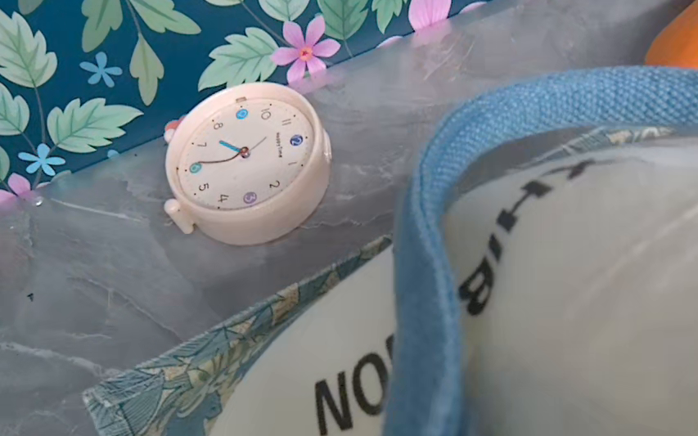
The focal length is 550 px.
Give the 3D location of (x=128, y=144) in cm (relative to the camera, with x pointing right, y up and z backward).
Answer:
(-20.1, 5.8, -53.6)

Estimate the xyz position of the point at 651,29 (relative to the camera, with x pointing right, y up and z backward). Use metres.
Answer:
(0.262, 0.149, -0.490)

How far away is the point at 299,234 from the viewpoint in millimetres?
440

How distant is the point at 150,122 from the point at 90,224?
4.07 inches

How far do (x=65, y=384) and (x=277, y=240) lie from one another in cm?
18.6

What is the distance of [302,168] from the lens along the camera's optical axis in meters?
0.430

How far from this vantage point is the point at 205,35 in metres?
0.496

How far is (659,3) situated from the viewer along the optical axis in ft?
1.655

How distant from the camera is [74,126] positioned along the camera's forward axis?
0.513 meters

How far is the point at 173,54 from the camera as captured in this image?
0.499 meters

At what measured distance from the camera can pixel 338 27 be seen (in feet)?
1.733

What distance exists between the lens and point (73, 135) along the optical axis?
1.693ft

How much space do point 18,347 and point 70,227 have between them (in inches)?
4.15

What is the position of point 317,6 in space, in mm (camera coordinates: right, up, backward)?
(-26, 165, -511)

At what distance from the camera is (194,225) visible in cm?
45.6
